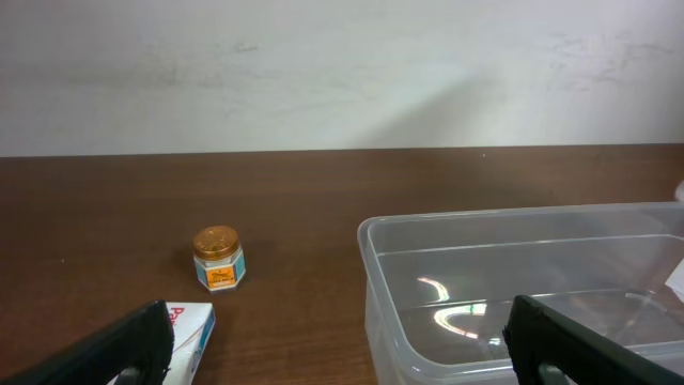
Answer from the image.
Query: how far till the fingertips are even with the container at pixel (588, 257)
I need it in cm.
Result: 19.9 centimeters
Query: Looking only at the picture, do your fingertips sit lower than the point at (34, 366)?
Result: No
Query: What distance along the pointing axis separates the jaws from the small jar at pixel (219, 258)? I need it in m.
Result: 0.177 meters
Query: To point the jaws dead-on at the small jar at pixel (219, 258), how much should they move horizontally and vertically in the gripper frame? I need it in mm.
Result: Left: 109 millimeters, then down: 113 millimeters
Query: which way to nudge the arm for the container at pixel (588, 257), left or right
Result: Right
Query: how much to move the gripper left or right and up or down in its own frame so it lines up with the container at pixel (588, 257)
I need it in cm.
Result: Right: 23.5 centimeters, then down: 12.8 centimeters
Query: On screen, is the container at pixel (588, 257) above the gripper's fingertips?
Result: Yes
